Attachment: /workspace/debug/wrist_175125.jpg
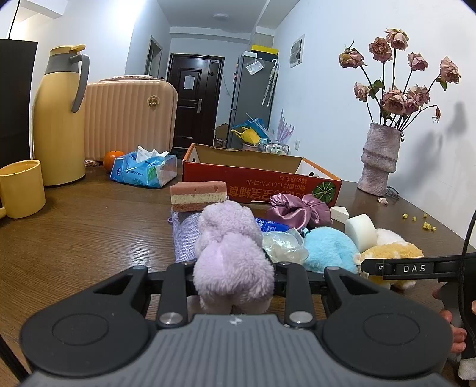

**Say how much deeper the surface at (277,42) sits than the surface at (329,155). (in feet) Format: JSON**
{"result_ft": 4.5}

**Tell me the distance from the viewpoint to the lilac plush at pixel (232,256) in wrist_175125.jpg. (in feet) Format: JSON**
{"result_ft": 0.3}

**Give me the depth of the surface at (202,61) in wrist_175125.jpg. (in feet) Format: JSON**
{"result_ft": 13.2}

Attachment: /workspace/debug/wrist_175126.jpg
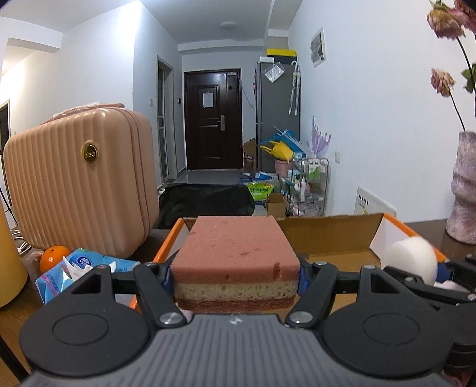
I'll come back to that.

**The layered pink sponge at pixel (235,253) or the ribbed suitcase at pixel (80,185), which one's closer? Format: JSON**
{"result": "layered pink sponge"}

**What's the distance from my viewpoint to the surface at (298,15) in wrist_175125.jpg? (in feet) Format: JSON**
{"result_ft": 6.3}

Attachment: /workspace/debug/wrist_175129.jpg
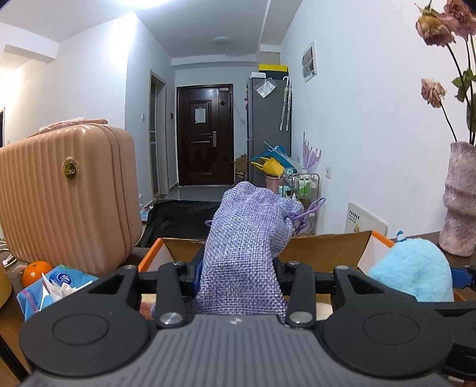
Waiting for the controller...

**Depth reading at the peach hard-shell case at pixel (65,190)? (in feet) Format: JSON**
{"result_ft": 0.8}

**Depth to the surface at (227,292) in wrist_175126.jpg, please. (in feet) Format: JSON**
{"result_ft": 0.3}

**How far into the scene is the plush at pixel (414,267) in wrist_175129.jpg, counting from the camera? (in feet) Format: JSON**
{"result_ft": 0.4}

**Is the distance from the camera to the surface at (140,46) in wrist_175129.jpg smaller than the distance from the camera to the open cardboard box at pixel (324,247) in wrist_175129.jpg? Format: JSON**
{"result": false}

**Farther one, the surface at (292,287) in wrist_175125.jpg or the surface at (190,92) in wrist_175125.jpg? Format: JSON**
{"result": "surface at (190,92) in wrist_175125.jpg"}

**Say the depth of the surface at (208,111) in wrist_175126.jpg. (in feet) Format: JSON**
{"result_ft": 13.8}

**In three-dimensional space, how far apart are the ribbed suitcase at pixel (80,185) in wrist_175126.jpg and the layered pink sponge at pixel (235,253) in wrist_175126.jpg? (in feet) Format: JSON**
{"result_ft": 0.9}

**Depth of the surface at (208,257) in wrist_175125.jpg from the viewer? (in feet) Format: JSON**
{"result_ft": 0.3}

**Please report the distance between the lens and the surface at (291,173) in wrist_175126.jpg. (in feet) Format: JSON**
{"result_ft": 7.1}

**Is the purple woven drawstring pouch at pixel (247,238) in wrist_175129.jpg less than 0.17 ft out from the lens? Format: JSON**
{"result": false}

